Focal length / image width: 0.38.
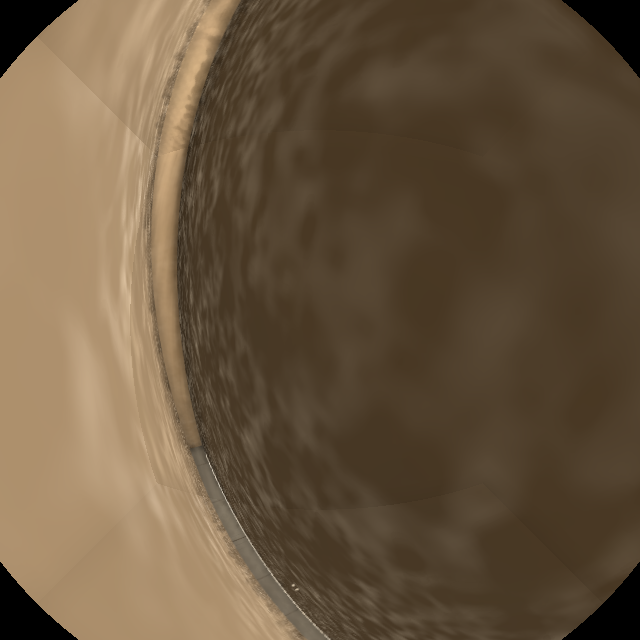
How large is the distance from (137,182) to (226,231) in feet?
0.370

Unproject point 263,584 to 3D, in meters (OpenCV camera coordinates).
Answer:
(-0.331, 1.552, 0.769)

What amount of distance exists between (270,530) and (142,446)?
461 millimetres

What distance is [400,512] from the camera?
0.093m

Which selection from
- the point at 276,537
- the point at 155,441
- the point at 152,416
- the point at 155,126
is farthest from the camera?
the point at 276,537

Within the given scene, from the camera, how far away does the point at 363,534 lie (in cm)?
11.9

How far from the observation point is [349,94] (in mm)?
82

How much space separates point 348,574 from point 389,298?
0.271 metres

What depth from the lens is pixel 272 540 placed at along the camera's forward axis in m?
0.377

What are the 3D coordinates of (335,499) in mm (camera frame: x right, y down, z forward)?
(11, 129, 140)

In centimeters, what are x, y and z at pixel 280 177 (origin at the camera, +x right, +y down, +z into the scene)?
(-2.6, -9.4, 13.9)

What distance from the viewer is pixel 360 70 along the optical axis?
0.237ft

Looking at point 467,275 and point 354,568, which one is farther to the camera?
point 354,568

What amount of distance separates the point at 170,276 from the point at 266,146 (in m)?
0.833

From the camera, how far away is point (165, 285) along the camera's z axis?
797mm

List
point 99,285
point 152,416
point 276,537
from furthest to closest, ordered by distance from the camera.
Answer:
1. point 276,537
2. point 152,416
3. point 99,285

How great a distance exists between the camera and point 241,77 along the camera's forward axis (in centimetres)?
19.0

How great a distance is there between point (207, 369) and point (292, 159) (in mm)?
432

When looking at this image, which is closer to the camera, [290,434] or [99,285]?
[99,285]

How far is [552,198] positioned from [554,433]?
0.067 meters

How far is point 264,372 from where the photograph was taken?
197mm

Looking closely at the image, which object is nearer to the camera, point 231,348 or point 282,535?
point 231,348

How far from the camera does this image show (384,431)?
0.099 meters
